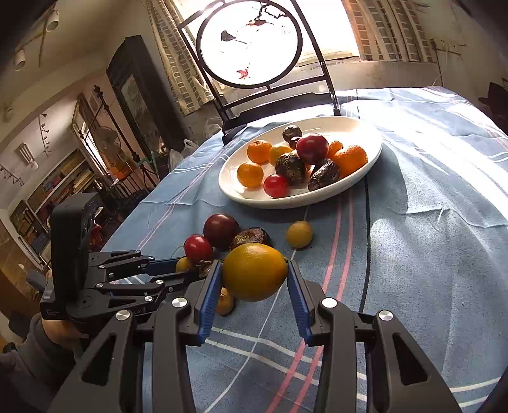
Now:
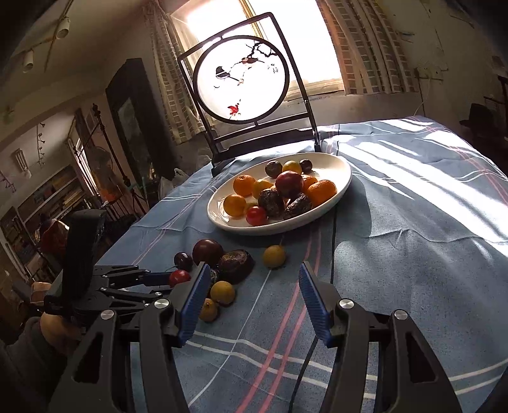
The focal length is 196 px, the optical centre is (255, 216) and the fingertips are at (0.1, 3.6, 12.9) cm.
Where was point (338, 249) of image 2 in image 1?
[374, 228]
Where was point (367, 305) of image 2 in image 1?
[411, 300]
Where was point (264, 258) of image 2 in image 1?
[287, 236]
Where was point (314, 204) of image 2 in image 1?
[344, 173]
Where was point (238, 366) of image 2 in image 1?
[259, 371]
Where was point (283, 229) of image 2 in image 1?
[308, 201]
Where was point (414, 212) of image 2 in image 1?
[450, 189]
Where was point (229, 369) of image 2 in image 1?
[249, 374]
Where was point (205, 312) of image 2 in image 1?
[221, 305]
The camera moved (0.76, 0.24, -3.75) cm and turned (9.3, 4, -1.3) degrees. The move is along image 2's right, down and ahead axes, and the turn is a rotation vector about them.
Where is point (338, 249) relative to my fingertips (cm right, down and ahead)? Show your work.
In image 1: (374, 228)
Lens distortion: too large to triangulate
Depth ~ 19.1 cm
Right of the camera ~ 8.7 cm
Down from the camera ~ 3.5 cm
From the fingertips = (right, down, depth) - fingertips = (8.7, 3.5, 19.1) - (0.1, 3.6, 12.9) = (8.6, -0.1, 6.2) cm
Between the fingers? no
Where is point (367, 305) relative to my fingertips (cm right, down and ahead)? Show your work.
In image 1: (411, 300)
Lens distortion: too large to triangulate
Depth ~ 13.1 cm
Right of the camera ~ 9.3 cm
Down from the camera ~ 7.4 cm
From the fingertips = (right, down, depth) - fingertips = (9.3, 7.4, 13.1) - (0.1, 3.6, 12.9) = (9.2, 3.8, 0.2) cm
Between the fingers? no
